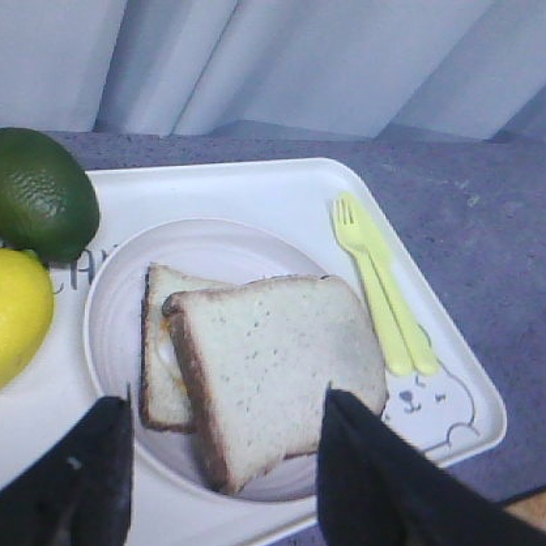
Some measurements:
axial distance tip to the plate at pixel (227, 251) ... 33.8 cm
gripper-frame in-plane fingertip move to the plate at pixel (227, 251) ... 0.8 cm to the right, then 6.4 cm down
